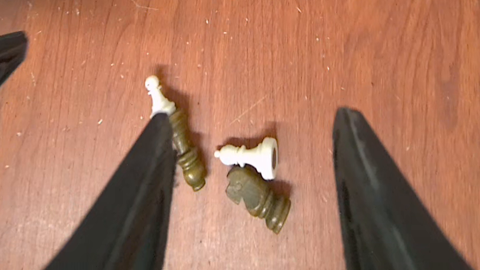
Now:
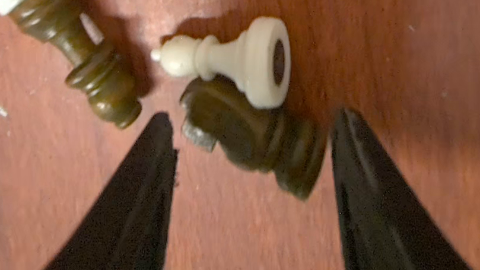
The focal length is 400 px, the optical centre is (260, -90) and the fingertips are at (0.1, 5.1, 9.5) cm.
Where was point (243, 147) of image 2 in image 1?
[253, 203]
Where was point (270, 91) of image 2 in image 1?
[271, 172]
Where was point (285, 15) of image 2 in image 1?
[277, 138]
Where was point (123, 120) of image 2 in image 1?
[197, 186]
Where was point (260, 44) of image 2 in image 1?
[267, 149]
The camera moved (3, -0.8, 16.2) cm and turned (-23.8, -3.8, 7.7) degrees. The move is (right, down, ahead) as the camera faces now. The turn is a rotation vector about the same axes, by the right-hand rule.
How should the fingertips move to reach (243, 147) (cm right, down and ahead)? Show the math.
In image 1: (253, 203)
Lens distortion: small, but non-square pixels can throw off triangulation
Depth by eye ~ 9.6 cm
Right of the camera ~ -0.4 cm
Down from the camera ~ 5.3 cm
Offset = (right, down, depth) - fingertips = (-0.4, 5.3, 9.6) - (0.1, 5.1, 9.5) = (-0.5, 0.2, 0.1) cm
Between the fingers? yes
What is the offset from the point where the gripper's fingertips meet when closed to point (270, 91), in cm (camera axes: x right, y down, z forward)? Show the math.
In image 1: (271, 172)
Lens distortion: small, but non-square pixels can throw off triangulation
Depth by eye ~ 9.4 cm
Right of the camera ~ 0.2 cm
Down from the camera ~ 4.0 cm
Offset = (right, down, depth) - fingertips = (0.2, 4.0, 9.4) - (0.1, 5.1, 9.5) = (0.1, -1.1, -0.1) cm
Between the fingers? maybe
